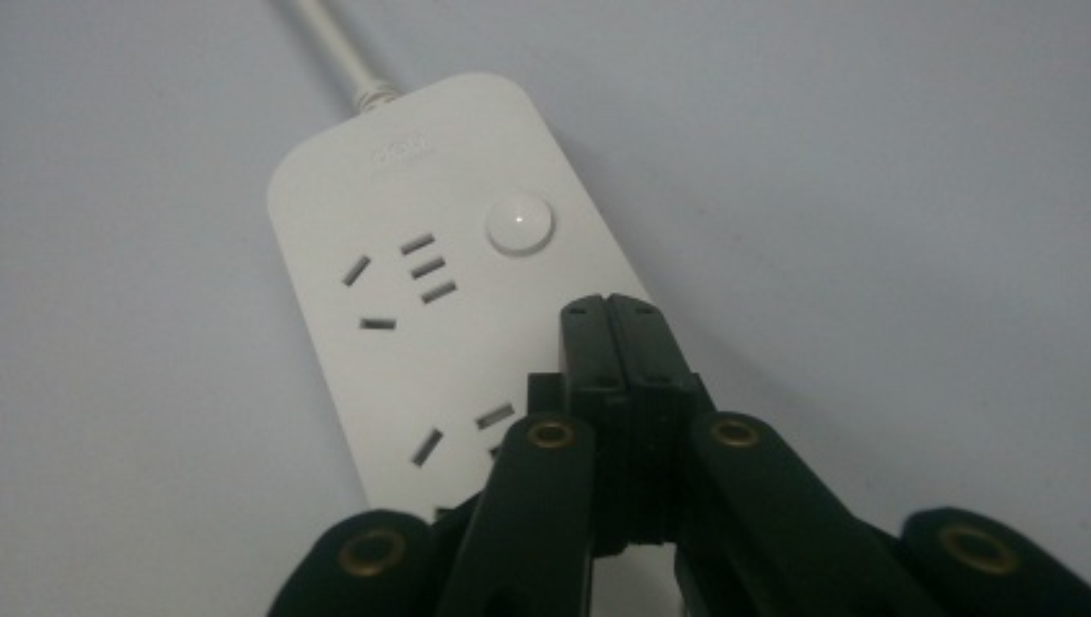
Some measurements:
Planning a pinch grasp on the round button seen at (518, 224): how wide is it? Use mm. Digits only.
14

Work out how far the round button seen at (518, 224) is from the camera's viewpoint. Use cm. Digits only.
12.0

